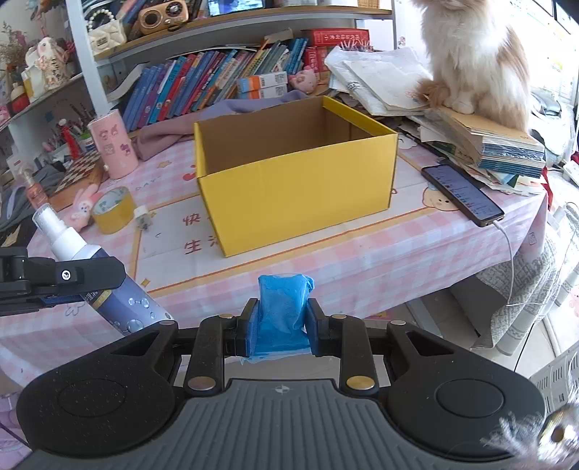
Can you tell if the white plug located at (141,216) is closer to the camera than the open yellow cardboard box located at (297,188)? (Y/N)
N

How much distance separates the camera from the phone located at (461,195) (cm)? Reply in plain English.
The depth of the phone located at (461,195) is 36.1 cm.

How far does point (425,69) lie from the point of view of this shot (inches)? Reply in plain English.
The range from the camera to point (425,69) is 24.4 in.

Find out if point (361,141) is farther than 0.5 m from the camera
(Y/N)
N

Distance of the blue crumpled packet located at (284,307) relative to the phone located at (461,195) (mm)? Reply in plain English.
The distance from the phone located at (461,195) to the blue crumpled packet located at (284,307) is 386 mm.

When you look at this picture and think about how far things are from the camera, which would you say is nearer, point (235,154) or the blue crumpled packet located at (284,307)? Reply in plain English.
Point (235,154) and the blue crumpled packet located at (284,307) differ in depth, and the closer of them is the blue crumpled packet located at (284,307).

